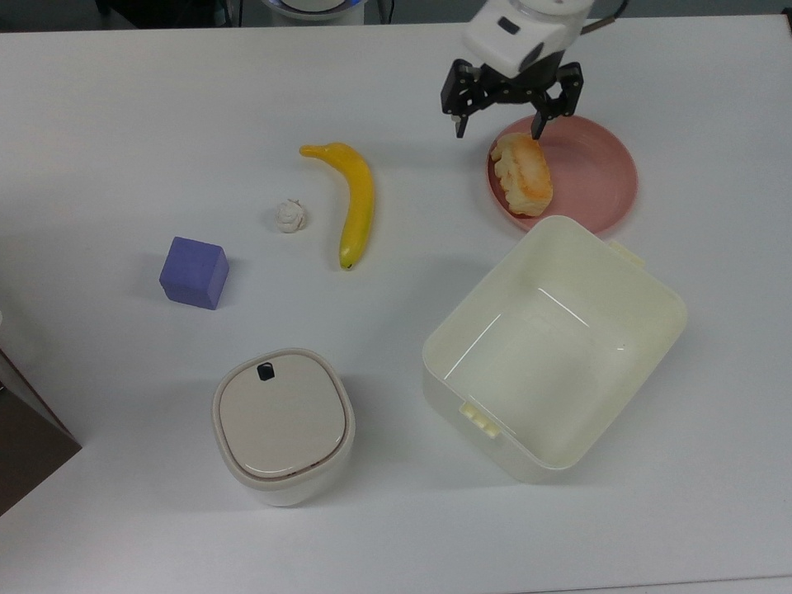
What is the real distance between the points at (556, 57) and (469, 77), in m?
0.10
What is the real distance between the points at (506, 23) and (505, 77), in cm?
8.5
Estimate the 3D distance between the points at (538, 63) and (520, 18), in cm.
6.8
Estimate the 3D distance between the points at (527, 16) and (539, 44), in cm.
2.9
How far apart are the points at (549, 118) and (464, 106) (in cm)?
10.3
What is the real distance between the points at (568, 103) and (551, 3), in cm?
17.8
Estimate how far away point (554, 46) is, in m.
0.71
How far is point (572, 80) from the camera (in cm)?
80.1
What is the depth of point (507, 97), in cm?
82.2
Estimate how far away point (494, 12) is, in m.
0.69
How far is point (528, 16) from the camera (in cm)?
68.5
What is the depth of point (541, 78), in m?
0.76
